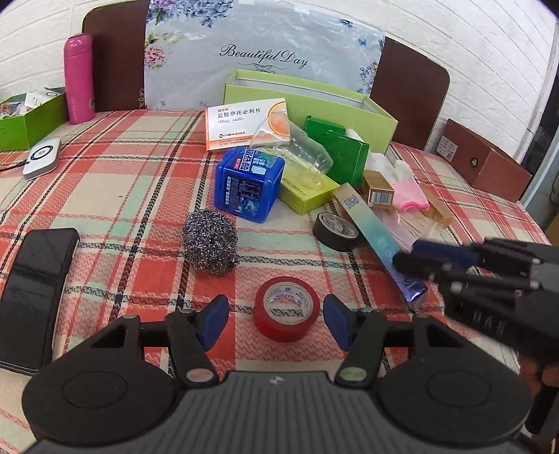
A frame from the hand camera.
Q: Which one's nearer, the steel scourer at (210, 245) or the pink flask at (79, 77)?
A: the steel scourer
Q: Give me the width of the steel scourer at (210, 245), please. [centimetres] A rough figure will do. Write numbers in words.
A: four centimetres
Q: In this image, which is closer: the plaid tablecloth at (139, 195) or the open light-green box at (313, 101)?
A: the plaid tablecloth
Q: Is it the long blue-teal box at (377, 236) or the red tape roll at (287, 308) that's farther from the camera?
A: the long blue-teal box
